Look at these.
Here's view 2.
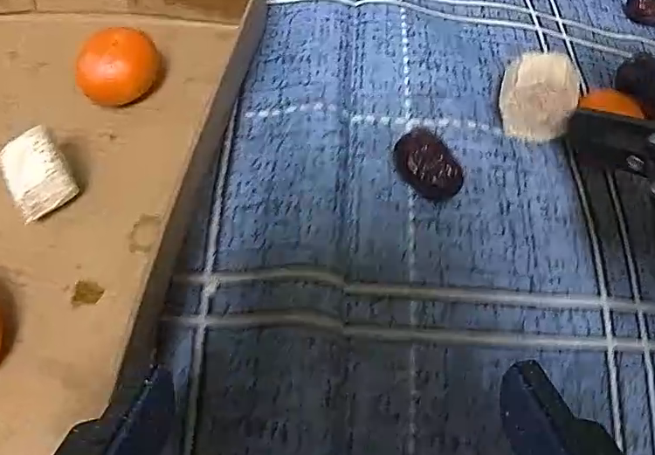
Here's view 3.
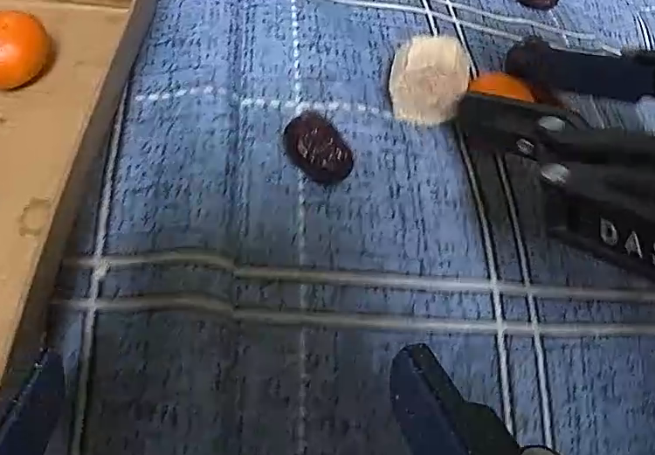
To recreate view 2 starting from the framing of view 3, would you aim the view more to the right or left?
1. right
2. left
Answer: 2
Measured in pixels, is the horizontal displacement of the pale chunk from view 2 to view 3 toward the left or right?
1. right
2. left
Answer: 2
